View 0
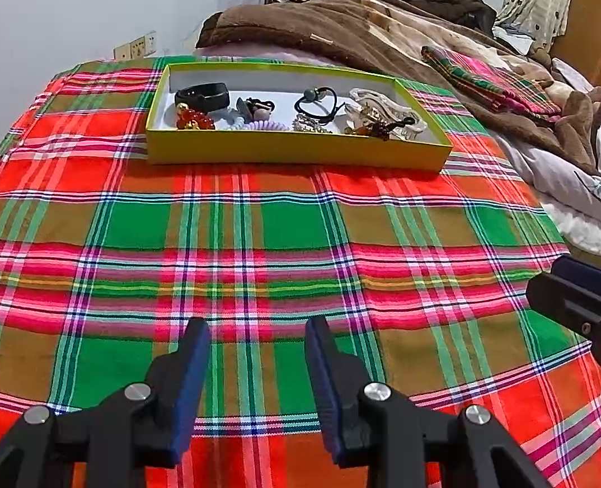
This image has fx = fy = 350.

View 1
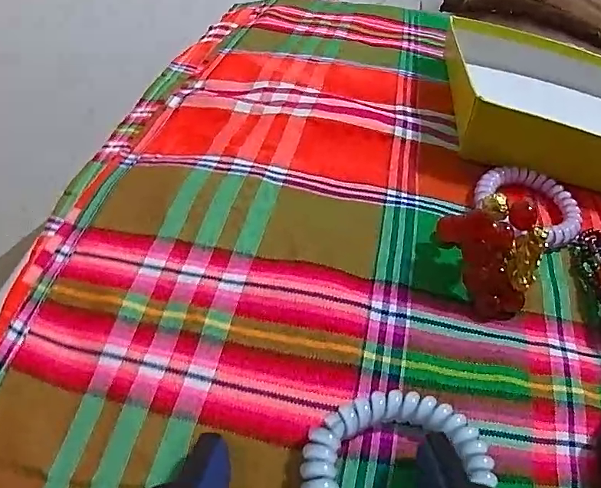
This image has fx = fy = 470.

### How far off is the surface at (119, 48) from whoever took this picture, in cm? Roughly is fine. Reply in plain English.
The surface at (119, 48) appears at a camera distance of 79 centimetres.

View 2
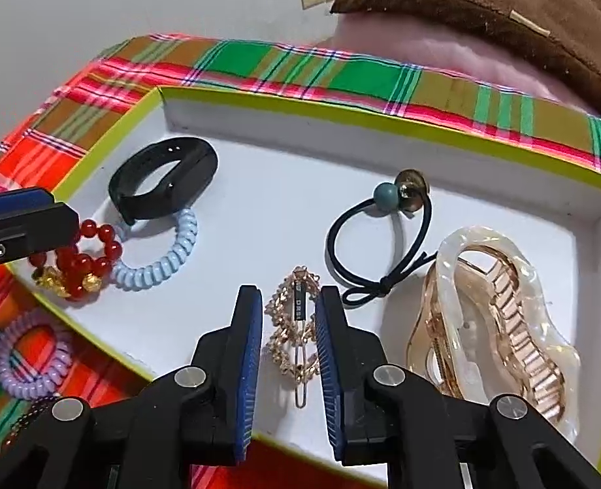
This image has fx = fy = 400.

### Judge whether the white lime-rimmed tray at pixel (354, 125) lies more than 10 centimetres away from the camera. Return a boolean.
True

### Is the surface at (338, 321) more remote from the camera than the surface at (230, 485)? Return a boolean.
False

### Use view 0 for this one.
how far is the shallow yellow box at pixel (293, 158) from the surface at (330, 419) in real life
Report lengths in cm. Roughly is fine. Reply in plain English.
The 3D distance between the surface at (330, 419) and the shallow yellow box at pixel (293, 158) comes to 23 centimetres.

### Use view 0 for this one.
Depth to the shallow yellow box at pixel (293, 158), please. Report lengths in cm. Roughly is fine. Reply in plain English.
The shallow yellow box at pixel (293, 158) sits 28 centimetres from the camera.

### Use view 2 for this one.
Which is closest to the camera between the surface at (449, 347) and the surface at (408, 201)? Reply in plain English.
Weighing the surface at (449, 347) against the surface at (408, 201) for camera distance, the nearer is the surface at (449, 347).

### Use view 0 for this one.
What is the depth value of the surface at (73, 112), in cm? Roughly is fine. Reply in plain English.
The camera sees the surface at (73, 112) at a depth of 29 centimetres.

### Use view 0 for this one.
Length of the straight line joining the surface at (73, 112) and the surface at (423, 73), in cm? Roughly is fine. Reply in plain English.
Taking depth into account, the surface at (73, 112) and the surface at (423, 73) are 68 centimetres apart.

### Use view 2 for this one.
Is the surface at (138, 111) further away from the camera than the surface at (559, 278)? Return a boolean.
True

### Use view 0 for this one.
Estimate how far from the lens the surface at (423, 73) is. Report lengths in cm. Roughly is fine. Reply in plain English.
The photo places the surface at (423, 73) at a depth of 66 centimetres.

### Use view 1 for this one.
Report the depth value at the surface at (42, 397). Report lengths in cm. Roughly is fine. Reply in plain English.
The distance between the lens and the surface at (42, 397) is 13 centimetres.

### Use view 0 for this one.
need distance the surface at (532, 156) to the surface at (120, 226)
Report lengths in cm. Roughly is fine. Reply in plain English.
Measured in 3D, the distance from the surface at (532, 156) to the surface at (120, 226) is 68 centimetres.

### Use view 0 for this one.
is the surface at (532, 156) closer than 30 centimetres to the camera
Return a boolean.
False

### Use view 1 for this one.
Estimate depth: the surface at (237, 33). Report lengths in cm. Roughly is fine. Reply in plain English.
The range from the camera to the surface at (237, 33) is 33 centimetres.

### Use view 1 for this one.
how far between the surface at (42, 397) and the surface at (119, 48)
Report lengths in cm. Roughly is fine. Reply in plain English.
Going straight from the surface at (42, 397) to the surface at (119, 48) covers 82 centimetres.

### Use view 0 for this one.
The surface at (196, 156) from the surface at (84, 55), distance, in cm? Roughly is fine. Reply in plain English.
Taking depth into account, the surface at (196, 156) and the surface at (84, 55) are 96 centimetres apart.

